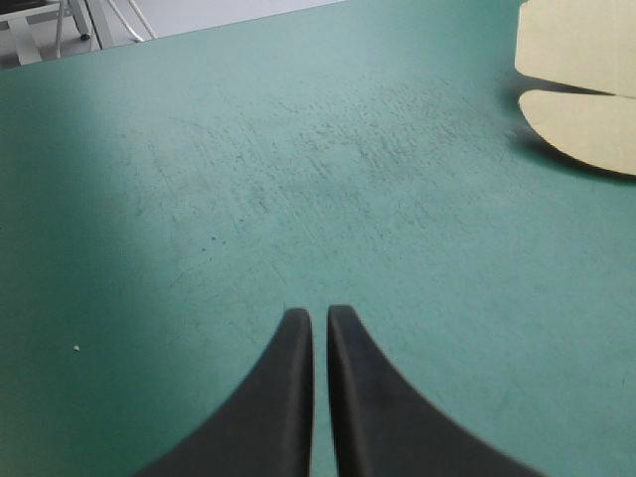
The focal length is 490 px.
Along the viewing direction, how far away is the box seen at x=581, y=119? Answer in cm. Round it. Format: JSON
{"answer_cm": 48}
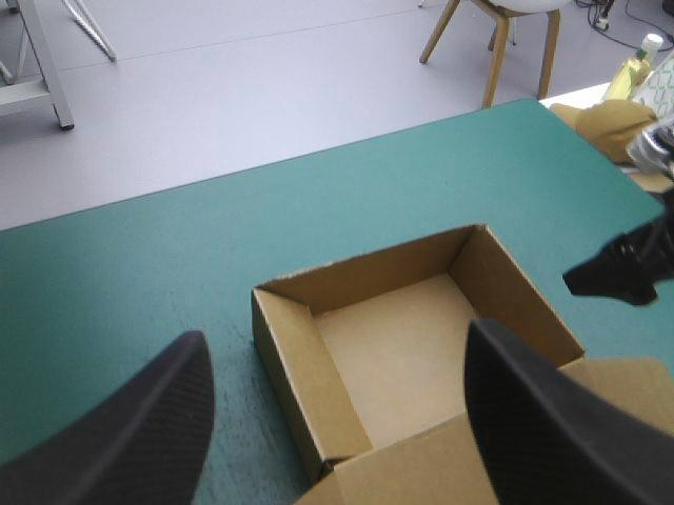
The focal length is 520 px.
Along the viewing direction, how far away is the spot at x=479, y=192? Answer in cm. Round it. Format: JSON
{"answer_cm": 80}
